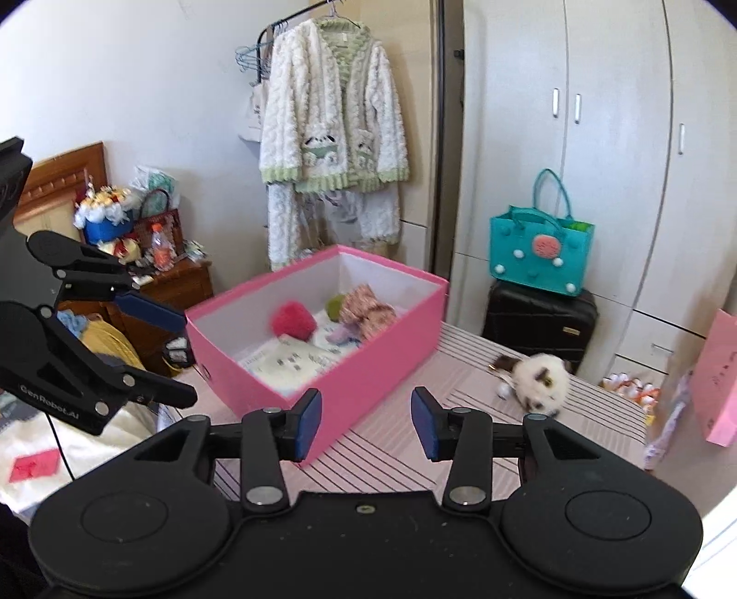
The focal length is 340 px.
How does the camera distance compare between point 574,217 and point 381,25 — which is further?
point 381,25

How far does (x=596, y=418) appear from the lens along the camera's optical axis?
0.38 metres

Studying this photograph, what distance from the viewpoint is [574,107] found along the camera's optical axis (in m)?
0.76

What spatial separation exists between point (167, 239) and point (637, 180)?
63.61 inches

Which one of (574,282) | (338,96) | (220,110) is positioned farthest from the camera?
(220,110)

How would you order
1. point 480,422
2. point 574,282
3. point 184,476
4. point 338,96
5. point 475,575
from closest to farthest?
point 475,575
point 184,476
point 480,422
point 574,282
point 338,96

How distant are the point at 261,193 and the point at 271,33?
83.4 centimetres

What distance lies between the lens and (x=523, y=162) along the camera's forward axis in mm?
949

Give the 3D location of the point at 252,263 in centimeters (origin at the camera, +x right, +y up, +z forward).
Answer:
(-59.9, 29.8, 175.1)

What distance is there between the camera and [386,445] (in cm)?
36.4

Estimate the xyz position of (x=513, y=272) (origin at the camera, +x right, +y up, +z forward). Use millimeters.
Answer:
(450, 144, 964)

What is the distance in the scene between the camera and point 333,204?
61.71 inches

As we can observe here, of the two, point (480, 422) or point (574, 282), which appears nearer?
point (480, 422)

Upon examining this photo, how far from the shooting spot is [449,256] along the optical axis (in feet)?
4.70

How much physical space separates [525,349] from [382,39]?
1.33 metres

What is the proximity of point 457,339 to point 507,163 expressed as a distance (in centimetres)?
78.0

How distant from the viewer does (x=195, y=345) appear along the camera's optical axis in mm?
378

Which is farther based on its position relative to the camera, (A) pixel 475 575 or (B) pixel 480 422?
(B) pixel 480 422

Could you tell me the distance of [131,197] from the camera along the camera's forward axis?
40.18 inches

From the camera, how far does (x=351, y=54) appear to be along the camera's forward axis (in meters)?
0.95

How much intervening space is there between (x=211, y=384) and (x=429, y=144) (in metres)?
1.20

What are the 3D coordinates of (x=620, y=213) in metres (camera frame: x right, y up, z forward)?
(0.799, 0.333, 0.815)

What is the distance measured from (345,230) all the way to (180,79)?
43.90 inches
